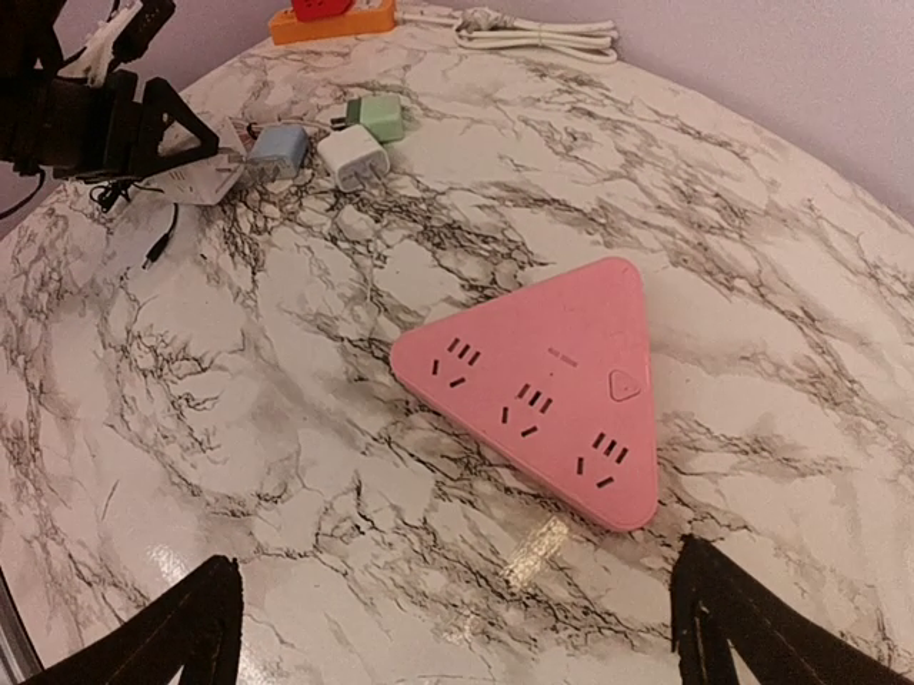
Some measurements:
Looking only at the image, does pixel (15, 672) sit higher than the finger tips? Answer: no
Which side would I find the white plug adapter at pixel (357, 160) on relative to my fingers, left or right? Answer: left
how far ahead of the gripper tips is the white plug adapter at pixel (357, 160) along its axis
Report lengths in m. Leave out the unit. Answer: 0.300
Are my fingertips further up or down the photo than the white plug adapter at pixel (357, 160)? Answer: down
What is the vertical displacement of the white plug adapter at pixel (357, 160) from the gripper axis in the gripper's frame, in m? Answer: up by 0.056
